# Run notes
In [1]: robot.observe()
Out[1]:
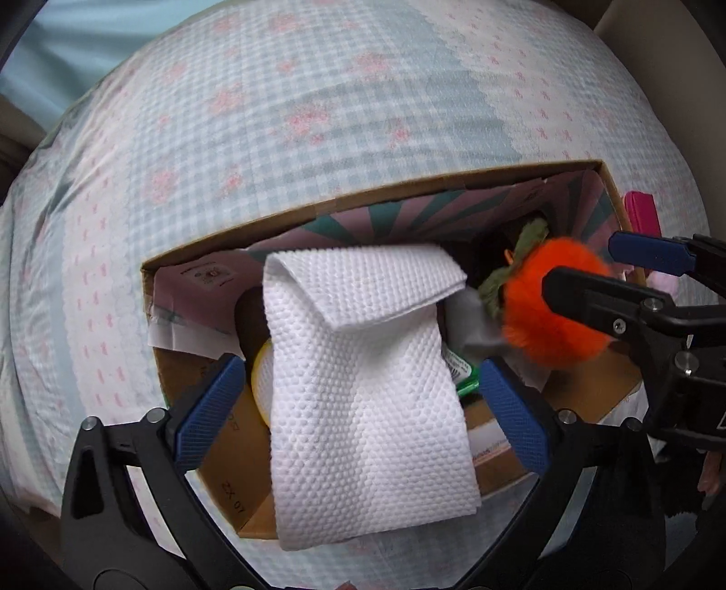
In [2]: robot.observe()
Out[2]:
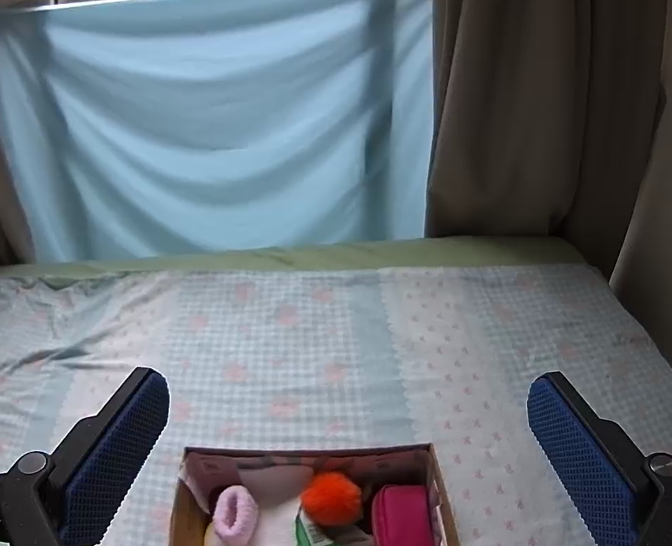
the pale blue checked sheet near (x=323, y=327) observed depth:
803 mm
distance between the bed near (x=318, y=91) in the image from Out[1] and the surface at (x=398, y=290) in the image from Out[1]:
239 mm
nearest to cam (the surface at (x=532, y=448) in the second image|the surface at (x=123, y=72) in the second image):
the surface at (x=532, y=448) in the second image
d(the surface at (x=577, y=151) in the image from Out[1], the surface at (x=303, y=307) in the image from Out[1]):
355 mm
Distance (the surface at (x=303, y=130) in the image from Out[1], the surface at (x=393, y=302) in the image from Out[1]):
203 mm
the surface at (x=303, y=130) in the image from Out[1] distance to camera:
238 mm
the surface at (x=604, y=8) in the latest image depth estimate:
685 mm
